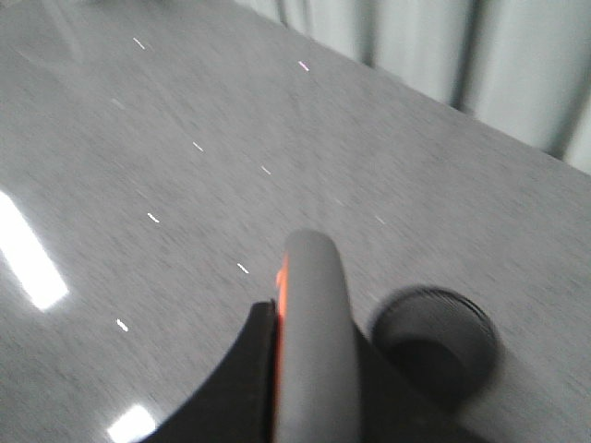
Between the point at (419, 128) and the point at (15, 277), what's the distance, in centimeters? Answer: It comes to 50.5 cm.
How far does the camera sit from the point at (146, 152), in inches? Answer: Maybe 23.7 in.
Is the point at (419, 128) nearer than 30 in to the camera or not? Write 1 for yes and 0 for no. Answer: 1
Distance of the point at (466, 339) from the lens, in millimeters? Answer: I'd estimate 347 mm.
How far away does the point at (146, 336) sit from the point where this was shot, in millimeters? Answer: It's roughly 443 mm from the lens.
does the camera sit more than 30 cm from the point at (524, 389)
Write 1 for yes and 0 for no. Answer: 1
